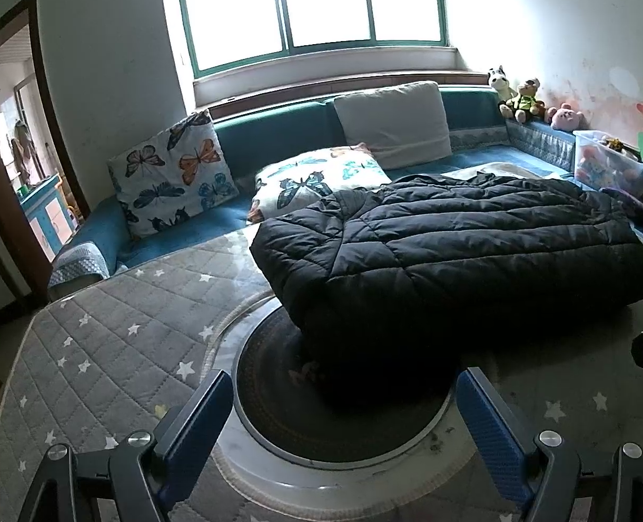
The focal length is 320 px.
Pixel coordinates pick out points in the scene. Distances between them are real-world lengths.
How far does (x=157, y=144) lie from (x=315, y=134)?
2.667 ft

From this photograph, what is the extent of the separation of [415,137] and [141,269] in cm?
150.9

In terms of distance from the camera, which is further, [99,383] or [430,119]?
[430,119]

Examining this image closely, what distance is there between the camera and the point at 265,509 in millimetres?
202

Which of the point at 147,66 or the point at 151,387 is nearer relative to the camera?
the point at 151,387

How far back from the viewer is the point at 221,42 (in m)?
1.893

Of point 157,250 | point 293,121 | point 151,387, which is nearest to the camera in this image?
point 151,387

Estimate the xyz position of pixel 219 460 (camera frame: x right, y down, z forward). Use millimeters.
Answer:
(-95, 177, 243)

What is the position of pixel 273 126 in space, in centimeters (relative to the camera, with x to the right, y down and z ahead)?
(-25.1, -69.1, 156.0)

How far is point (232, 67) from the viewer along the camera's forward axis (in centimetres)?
200.1

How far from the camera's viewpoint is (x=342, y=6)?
6.298 ft

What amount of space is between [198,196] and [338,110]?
0.826 meters

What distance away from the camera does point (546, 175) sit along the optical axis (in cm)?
130.9

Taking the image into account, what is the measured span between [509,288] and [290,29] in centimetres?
246.3

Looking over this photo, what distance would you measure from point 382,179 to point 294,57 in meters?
1.377

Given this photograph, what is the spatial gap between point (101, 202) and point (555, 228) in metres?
1.833

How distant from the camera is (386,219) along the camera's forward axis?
34.0 cm

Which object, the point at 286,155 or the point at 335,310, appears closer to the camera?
the point at 335,310

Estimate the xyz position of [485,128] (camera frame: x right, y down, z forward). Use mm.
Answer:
(1022, -863, 1751)

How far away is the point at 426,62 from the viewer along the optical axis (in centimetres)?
215.9

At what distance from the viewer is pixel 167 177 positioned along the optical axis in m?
1.428

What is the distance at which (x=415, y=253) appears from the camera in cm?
28.1

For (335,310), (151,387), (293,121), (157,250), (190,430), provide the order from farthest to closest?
(293,121) → (157,250) → (151,387) → (335,310) → (190,430)
